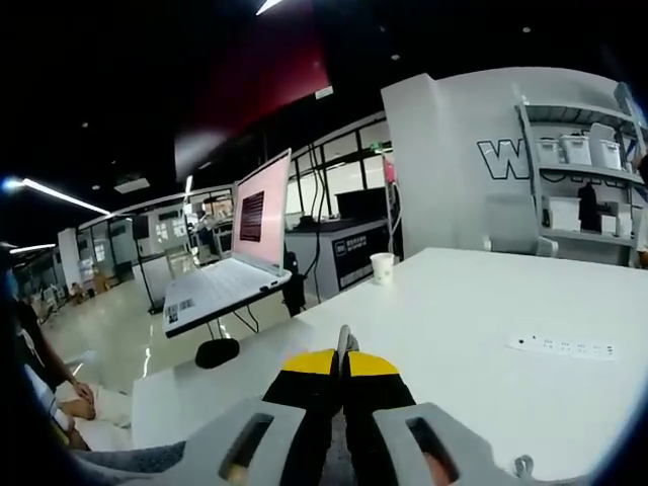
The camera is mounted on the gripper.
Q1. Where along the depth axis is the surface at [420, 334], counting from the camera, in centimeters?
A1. about 35.4 cm

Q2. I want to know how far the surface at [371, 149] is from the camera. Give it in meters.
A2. about 3.308 m

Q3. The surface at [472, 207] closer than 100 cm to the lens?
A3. no

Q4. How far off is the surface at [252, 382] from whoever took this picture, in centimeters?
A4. about 28.0 cm

